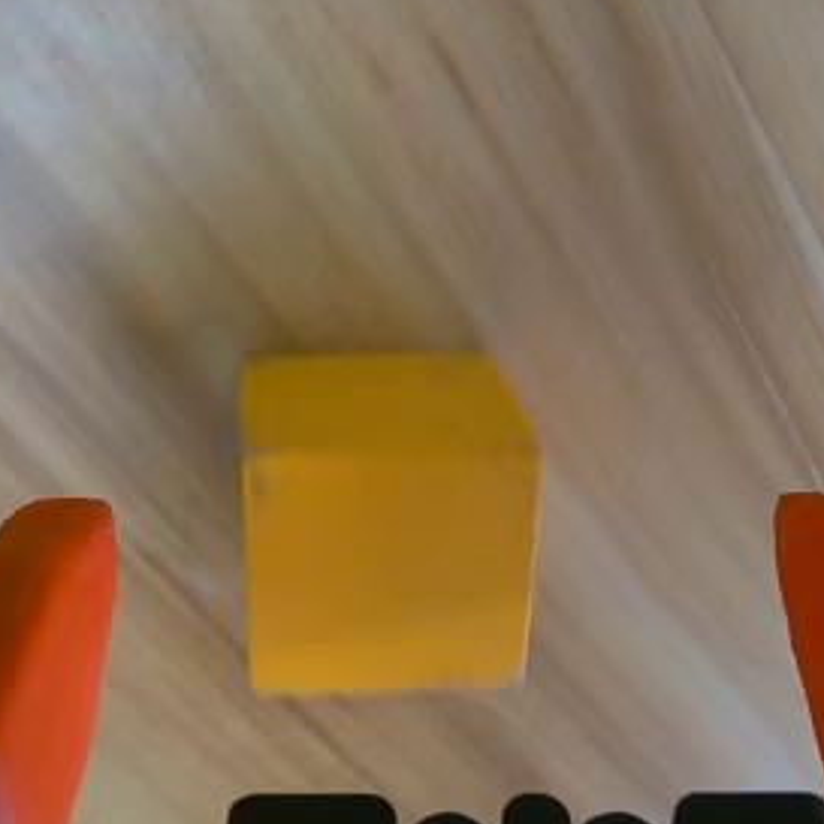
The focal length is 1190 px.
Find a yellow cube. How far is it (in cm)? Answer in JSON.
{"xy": [387, 520], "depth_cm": 15.8}
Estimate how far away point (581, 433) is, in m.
0.202
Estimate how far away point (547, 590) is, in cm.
21.5
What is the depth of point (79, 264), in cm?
17.8
